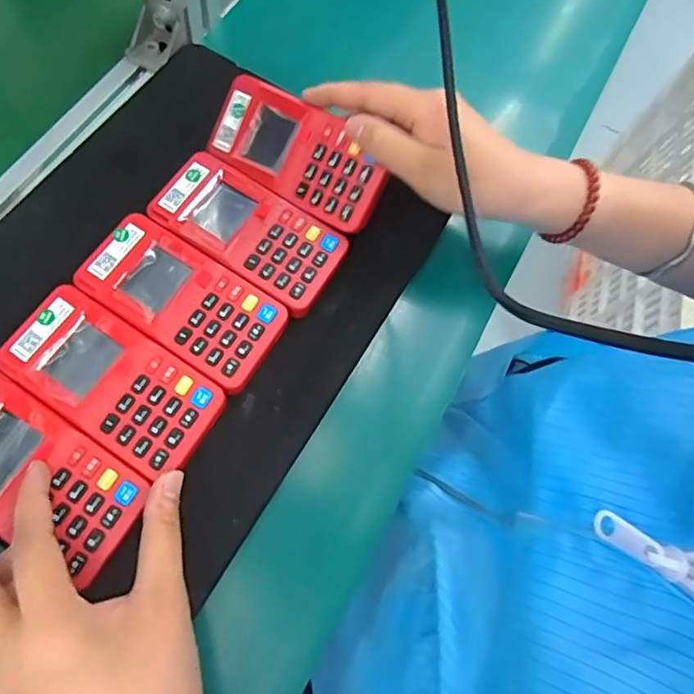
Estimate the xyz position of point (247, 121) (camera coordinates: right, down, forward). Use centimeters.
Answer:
(-6.7, -15.0, 35.3)

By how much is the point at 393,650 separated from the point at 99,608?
0.179m

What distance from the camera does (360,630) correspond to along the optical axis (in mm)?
375

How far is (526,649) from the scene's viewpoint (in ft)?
0.839

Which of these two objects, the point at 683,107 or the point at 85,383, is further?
the point at 683,107

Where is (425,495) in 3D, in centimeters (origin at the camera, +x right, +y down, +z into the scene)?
(4.6, 9.2, 37.8)

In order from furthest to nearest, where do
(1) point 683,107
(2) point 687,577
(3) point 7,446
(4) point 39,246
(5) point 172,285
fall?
(1) point 683,107 > (4) point 39,246 > (5) point 172,285 > (3) point 7,446 > (2) point 687,577

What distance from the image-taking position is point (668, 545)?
204 millimetres

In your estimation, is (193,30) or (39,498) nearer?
(39,498)

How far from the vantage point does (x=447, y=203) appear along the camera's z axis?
330 mm

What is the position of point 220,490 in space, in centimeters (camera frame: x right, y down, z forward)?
(-7.3, 7.8, 31.7)

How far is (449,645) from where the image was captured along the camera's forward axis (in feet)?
0.988

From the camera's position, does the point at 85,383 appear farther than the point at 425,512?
No

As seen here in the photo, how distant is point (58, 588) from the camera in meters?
0.236

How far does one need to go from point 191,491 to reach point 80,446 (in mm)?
65

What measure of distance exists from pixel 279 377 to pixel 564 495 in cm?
16.2

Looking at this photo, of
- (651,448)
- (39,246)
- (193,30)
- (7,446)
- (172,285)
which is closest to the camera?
(651,448)

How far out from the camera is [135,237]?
12.97 inches

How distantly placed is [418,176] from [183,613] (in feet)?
0.841

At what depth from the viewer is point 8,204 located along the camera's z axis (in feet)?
1.217

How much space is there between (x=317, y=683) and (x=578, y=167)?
1.206 ft

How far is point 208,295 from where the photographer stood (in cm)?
33.0

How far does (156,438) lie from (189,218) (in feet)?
0.447
